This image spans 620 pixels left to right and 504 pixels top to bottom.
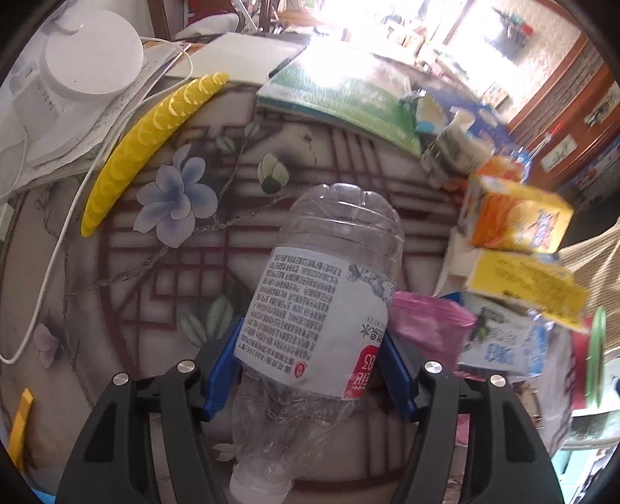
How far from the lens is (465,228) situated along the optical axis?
18.4 centimetres

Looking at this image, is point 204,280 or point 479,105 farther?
point 479,105

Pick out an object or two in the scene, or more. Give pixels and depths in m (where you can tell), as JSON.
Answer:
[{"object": "pink wrapper", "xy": [429, 326], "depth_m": 0.101}, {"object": "yellow curved strip", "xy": [143, 144], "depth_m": 0.140}, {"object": "clear plastic bottle", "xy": [321, 310]}, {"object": "green book", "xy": [340, 93], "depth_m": 0.221}]

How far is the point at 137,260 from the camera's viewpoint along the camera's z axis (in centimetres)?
13.3

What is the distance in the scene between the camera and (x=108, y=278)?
4.86 inches

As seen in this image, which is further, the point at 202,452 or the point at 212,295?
the point at 212,295

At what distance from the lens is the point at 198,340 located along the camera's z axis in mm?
127

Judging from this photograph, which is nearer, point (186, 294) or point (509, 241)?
point (186, 294)

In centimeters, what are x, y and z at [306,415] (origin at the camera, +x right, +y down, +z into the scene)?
(-0.2, 6.2, 8.2)

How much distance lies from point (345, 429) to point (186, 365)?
11.1 cm

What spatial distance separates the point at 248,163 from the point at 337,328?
15.4 centimetres

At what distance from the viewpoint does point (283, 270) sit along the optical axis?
0.087 m

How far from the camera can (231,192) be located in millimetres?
165

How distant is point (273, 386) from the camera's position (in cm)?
8.0

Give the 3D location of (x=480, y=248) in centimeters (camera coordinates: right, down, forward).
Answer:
(15.5, -1.2, 17.7)

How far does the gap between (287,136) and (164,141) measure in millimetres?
115

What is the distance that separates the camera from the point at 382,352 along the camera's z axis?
0.095 meters

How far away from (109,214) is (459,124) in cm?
29.7
